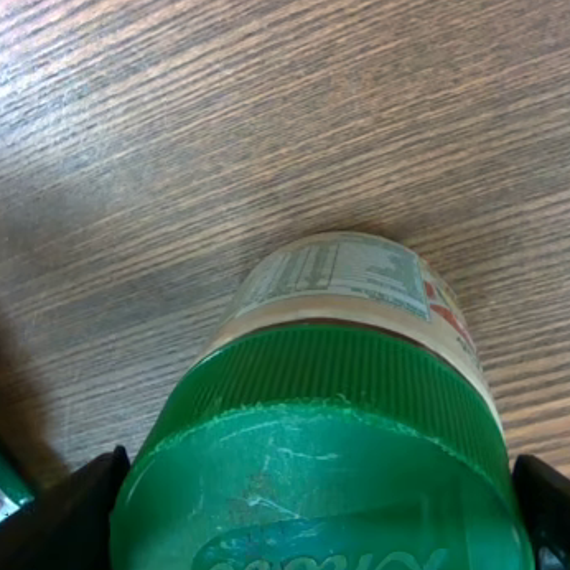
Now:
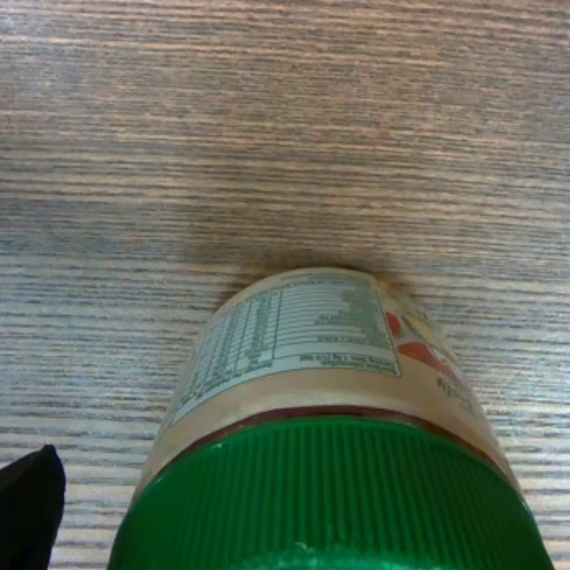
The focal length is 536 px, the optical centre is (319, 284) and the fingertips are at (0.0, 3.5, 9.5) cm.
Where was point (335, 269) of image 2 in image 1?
[382, 238]
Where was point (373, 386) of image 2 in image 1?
[407, 321]
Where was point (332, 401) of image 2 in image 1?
[375, 322]
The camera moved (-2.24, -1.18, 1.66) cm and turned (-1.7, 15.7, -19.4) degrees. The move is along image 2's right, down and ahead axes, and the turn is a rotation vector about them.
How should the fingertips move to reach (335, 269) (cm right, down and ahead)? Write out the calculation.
Same point in image 1: (382, 238)
Lens distortion: small
With the camera's turn undone = (382, 238) rotated by (1.7, -15.7, 19.4) degrees = (252, 221)
Parallax in x = 252 - 335 = -83 px
Pixels from centre = 252 - 319 = -67 px
Depth = (focal length * move right - pixels from centre * move ahead) / parallax = (536 * (-2.24) - (-67) * 1.66) / (-83) = (-1200.64 - (-111.22)) / (-83) = -1089.42 / (-83) = 13.1 cm
Right of the camera = (x - centre x) * depth / focal length = (335 - 319) * 13.1 / 536 = 0.4 cm
Down from the camera = (y - centre y) * depth / focal length = (269 - 284) * 13.1 / 536 = -0.4 cm
From the fingertips = (right, down, depth) - fingertips = (0.4, -0.4, 13.1) - (0.0, 3.5, 9.5) = (0.4, -3.9, 3.6) cm
Between the fingers? no
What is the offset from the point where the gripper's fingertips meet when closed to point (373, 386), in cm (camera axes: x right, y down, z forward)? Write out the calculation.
Same point in image 1: (407, 321)
Lens distortion: small
With the camera's turn undone = (407, 321) rotated by (1.7, -15.7, 19.4) degrees = (247, 307)
Parallax in x = 247 - 373 = -126 px
Pixels from centre = 247 - 319 = -72 px
Depth = (focal length * move right - pixels from centre * move ahead) / parallax = (536 * (-2.24) - (-72) * 1.66) / (-126) = (-1200.64 - (-119.52)) / (-126) = -1081.12 / (-126) = 8.6 cm
Right of the camera = (x - centre x) * depth / focal length = (373 - 319) * 8.6 / 536 = 0.9 cm
Down from the camera = (y - centre y) * depth / focal length = (386 - 284) * 8.6 / 536 = 1.6 cm
From the fingertips = (right, down, depth) - fingertips = (0.9, 1.6, 8.6) - (0.0, 3.5, 9.5) = (0.9, -1.9, -0.9) cm
Between the fingers? no
